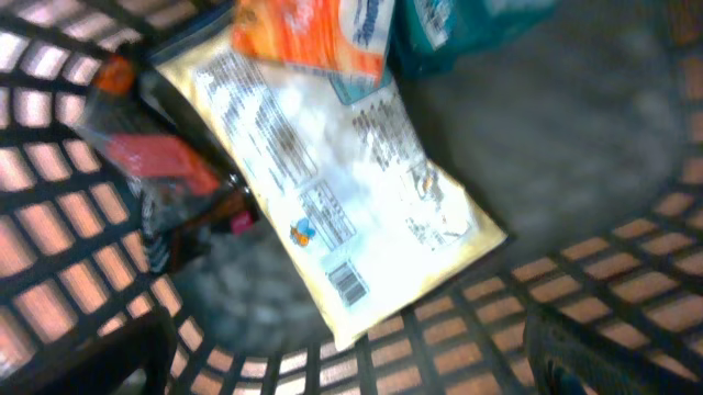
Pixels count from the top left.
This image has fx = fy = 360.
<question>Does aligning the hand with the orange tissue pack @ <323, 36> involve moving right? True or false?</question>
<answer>False</answer>
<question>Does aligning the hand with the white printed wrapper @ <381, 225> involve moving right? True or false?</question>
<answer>True</answer>
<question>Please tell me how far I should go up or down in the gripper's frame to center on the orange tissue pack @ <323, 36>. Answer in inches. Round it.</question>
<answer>It's 3 in up in the gripper's frame.</answer>
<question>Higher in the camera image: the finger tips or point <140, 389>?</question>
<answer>The finger tips are higher in the camera image.</answer>
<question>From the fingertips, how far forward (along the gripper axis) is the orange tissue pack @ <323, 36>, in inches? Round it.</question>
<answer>Approximately 4 in.</answer>
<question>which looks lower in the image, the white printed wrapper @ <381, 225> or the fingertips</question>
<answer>In the image, the fingertips appear lower than the white printed wrapper @ <381, 225>.</answer>
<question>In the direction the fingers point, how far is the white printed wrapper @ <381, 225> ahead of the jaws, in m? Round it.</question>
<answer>It's 0.12 m.</answer>
